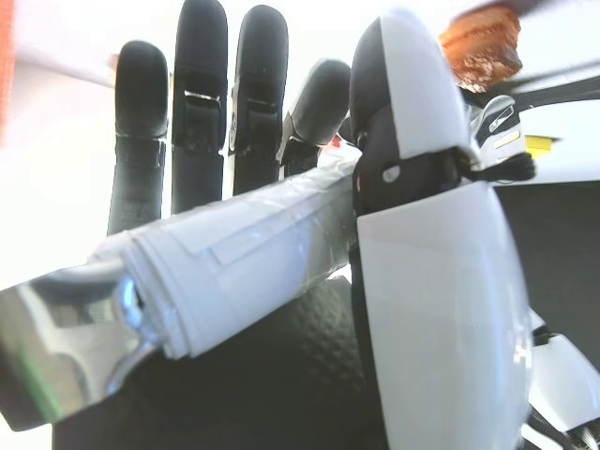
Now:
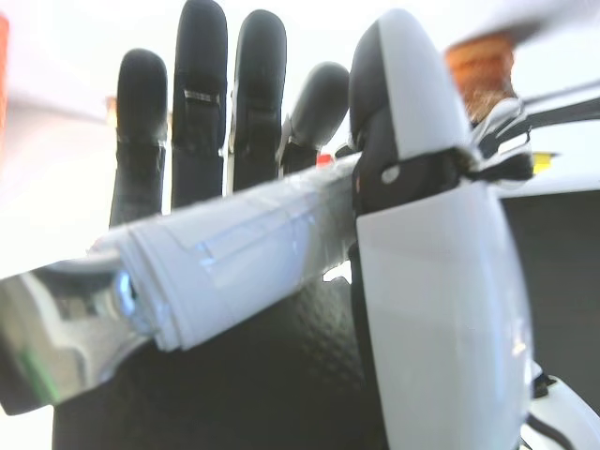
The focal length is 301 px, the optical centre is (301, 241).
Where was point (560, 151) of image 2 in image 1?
[561, 136]
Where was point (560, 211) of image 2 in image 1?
[559, 201]
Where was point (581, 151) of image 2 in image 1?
[583, 136]
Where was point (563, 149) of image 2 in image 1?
[565, 133]
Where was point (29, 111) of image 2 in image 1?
[32, 68]
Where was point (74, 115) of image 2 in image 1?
[77, 76]
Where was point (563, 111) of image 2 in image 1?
[566, 87]
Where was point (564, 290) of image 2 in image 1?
[558, 280]
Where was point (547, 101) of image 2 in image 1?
[551, 78]
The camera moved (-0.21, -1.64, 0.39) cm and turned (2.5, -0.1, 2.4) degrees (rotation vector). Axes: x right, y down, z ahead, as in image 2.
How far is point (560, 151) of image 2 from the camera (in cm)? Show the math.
In image 1: (561, 136)
Lens distortion: too large to triangulate
Estimated depth ≈ 33.8 cm
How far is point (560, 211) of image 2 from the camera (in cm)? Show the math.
In image 1: (559, 201)
Lens distortion: too large to triangulate
Estimated depth ≈ 59.4 cm
